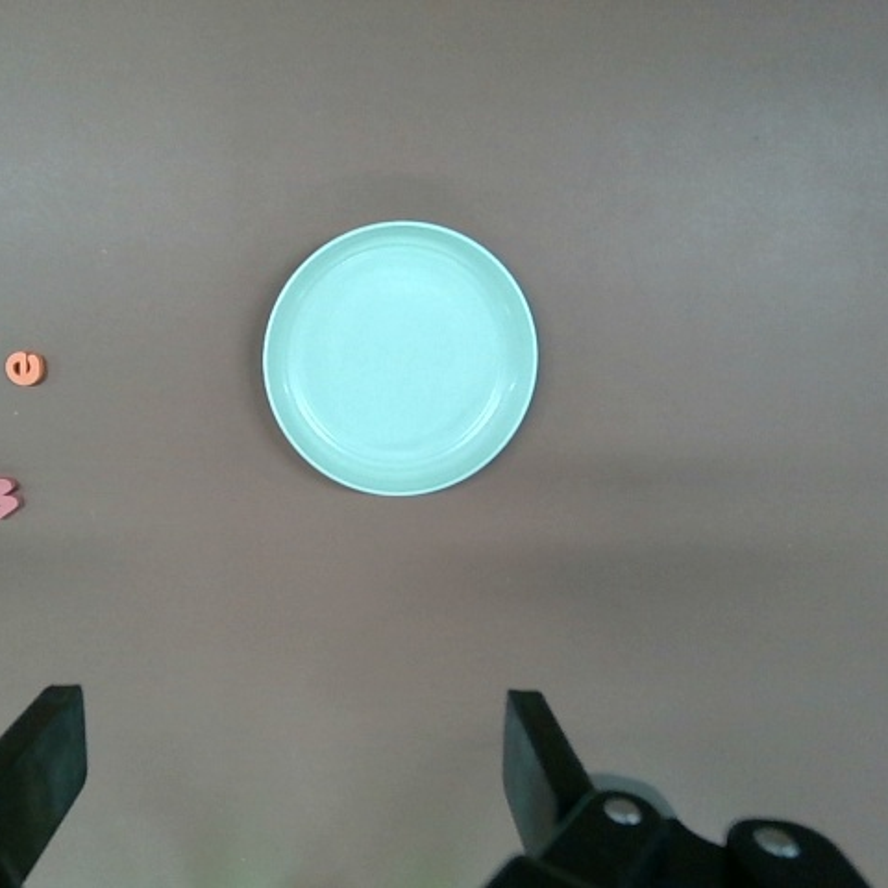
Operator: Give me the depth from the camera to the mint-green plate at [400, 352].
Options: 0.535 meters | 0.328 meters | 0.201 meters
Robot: 0.535 meters
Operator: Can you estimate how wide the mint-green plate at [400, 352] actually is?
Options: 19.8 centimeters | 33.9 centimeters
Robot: 19.8 centimeters
